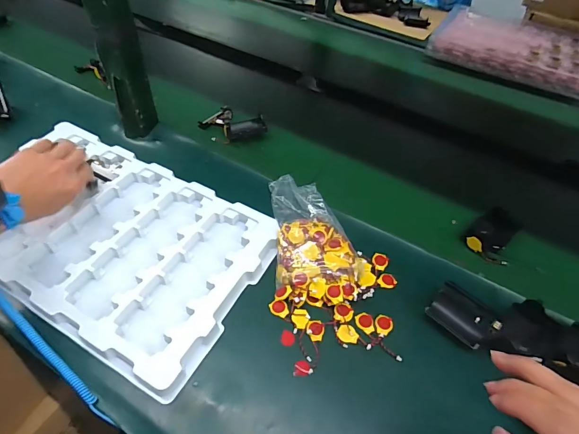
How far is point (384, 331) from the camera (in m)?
0.411
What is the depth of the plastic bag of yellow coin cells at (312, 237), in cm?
47.4
